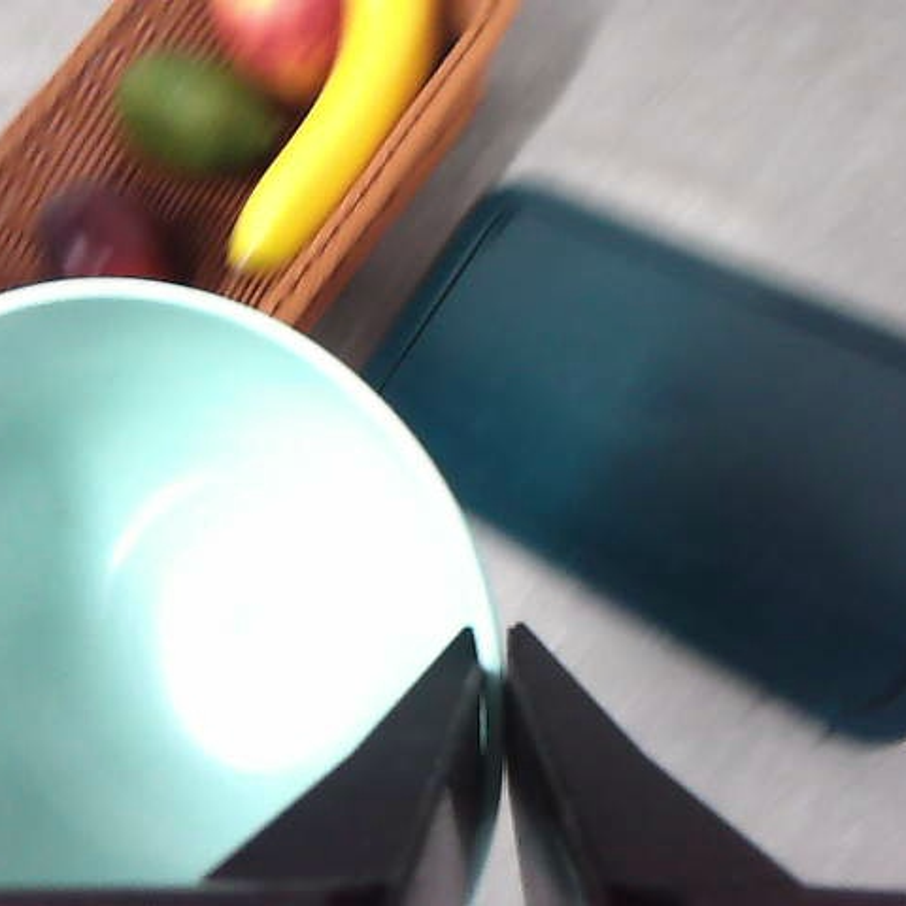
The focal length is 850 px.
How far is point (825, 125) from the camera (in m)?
0.40
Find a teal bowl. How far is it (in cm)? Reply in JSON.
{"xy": [176, 557], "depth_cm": 17.1}
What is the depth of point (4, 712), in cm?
15.6
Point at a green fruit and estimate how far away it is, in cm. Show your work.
Position in the image: (187, 112)
Edge pixels: (171, 166), (221, 67)
Apparent size = √((221 − 171)² + (166 − 67)²) = 111 px
Actual size ≈ 5.2 cm
Distance from the camera = focal length × actual size / apparent size = 850 × 5.2 / 111 = 39.8 cm
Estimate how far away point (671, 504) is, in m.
0.35
